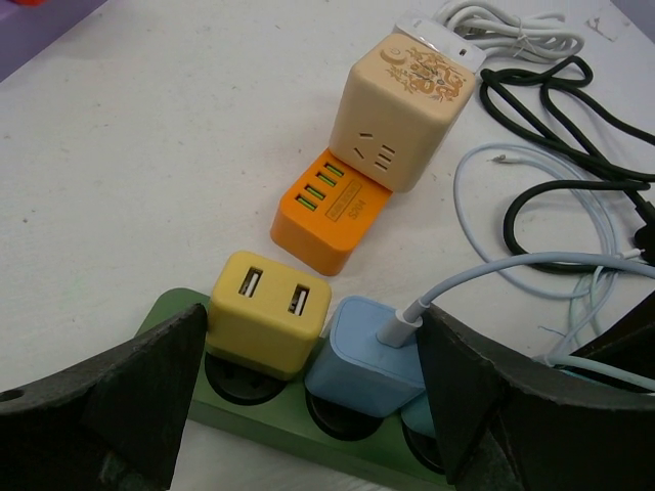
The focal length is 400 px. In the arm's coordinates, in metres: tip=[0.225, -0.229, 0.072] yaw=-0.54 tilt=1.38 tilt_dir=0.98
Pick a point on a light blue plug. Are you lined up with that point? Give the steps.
Light blue plug: at (360, 373)
Where the gripper would land if lowered vertically: (311, 314)
Gap right in the image ≈ 0.017 m
Gap up in the image ≈ -0.021 m
Image right, in the arm's axes = (cos(yaw), sin(yaw)) = (cos(-0.54), sin(-0.54)) = (0.858, -0.514)
Image up, in the arm's axes = (-sin(yaw), cos(yaw)) = (0.514, 0.858)
Move = gap right × image right + gap up × image up = 0.017 × (0.858, -0.514) + (-0.021) × (0.514, 0.858) = (0.004, -0.027) m
Goal = tip + move = (0.225, -0.229) + (0.004, -0.027) = (0.229, -0.256) m
Length of the move = √(0.004² + (-0.027)²) = 0.027 m
Lined up (within 0.02 m)? 0.027 ≥ 0.02, so no
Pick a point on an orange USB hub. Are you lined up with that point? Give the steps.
Orange USB hub: at (329, 210)
Where the gripper would land if lowered vertically: (311, 314)
Gap right in the image ≈ 0.015 m
Gap up in the image ≈ 0.076 m
Image right, in the arm's axes = (cos(yaw), sin(yaw)) = (cos(-0.54), sin(-0.54)) = (0.858, -0.514)
Image up, in the arm's axes = (-sin(yaw), cos(yaw)) = (0.514, 0.858)
Move = gap right × image right + gap up × image up = 0.015 × (0.858, -0.514) + 0.076 × (0.514, 0.858) = (0.052, 0.057) m
Goal = tip + move = (0.225, -0.229) + (0.052, 0.057) = (0.277, -0.172) m
Length of the move = √(0.052² + 0.057²) = 0.077 m
Lined up (within 0.02 m)? 0.077 ≥ 0.02, so no
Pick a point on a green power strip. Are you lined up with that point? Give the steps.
Green power strip: at (280, 423)
Where the gripper would land if lowered vertically: (311, 314)
Gap right in the image ≈ -0.005 m
Gap up in the image ≈ -0.033 m
Image right, in the arm's axes = (cos(yaw), sin(yaw)) = (cos(-0.54), sin(-0.54)) = (0.858, -0.514)
Image up, in the arm's axes = (-sin(yaw), cos(yaw)) = (0.514, 0.858)
Move = gap right × image right + gap up × image up = -0.005 × (0.858, -0.514) + (-0.033) × (0.514, 0.858) = (-0.021, -0.026) m
Goal = tip + move = (0.225, -0.229) + (-0.021, -0.026) = (0.204, -0.255) m
Length of the move = √((-0.021)² + (-0.026)²) = 0.033 m
Lined up (within 0.02 m)? 0.033 ≥ 0.02, so no
